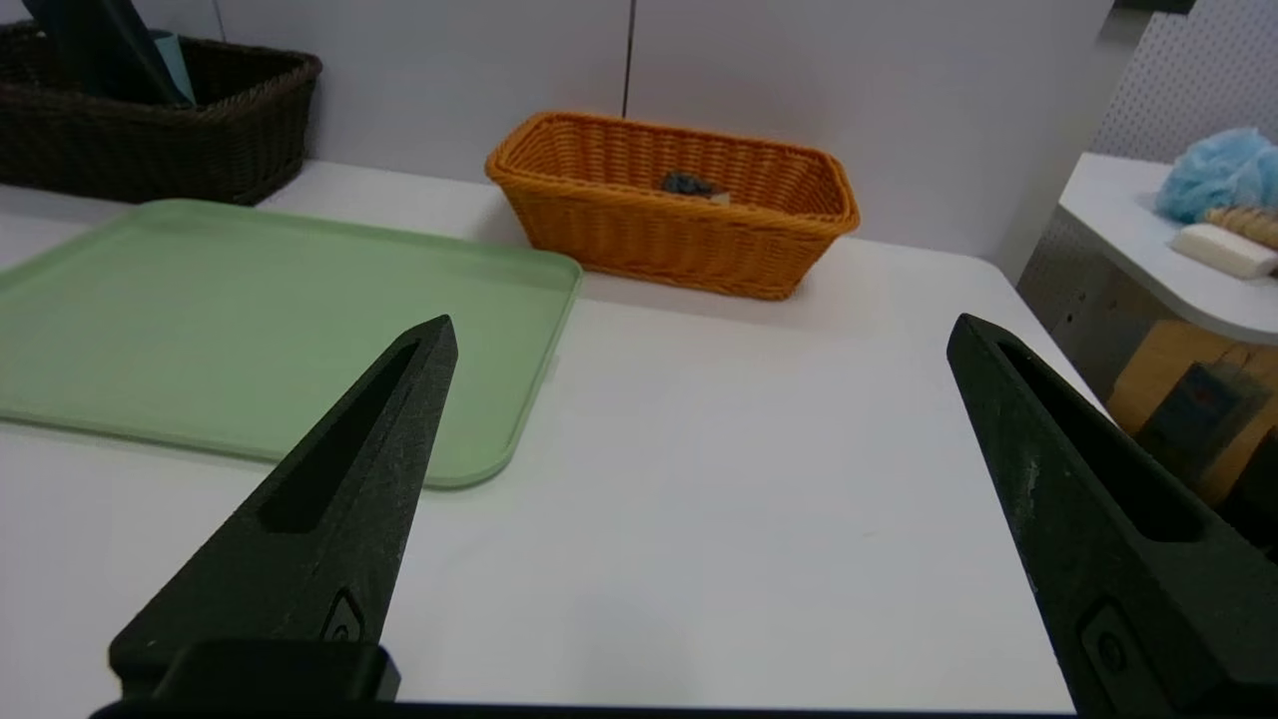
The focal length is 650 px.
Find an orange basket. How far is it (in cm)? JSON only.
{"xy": [725, 241], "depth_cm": 49.9}
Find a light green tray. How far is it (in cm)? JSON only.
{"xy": [202, 321], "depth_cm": 42.9}
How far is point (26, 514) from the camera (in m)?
0.297
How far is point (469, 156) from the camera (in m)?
0.674
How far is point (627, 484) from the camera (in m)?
0.355
